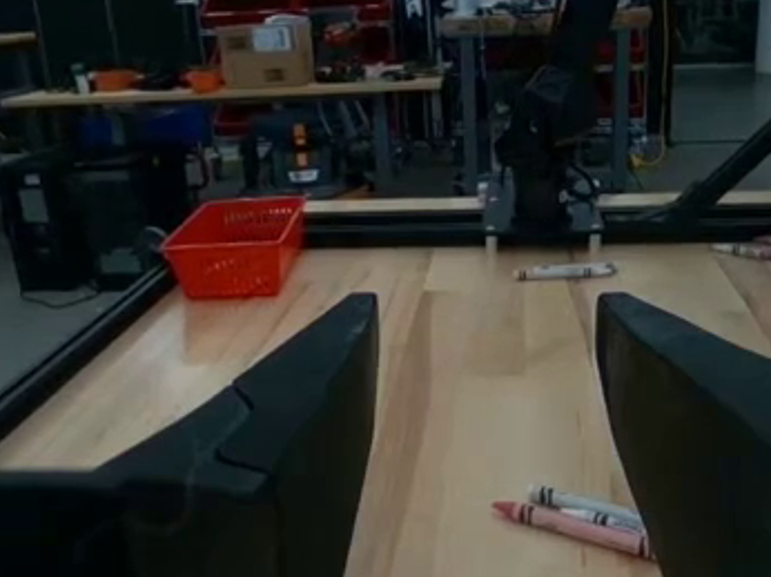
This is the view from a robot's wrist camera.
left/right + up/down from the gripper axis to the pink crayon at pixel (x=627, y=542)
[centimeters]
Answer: Right: 8.1 centimeters, down: 21.9 centimeters.
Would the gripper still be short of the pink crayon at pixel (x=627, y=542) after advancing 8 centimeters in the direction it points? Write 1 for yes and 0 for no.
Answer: 1
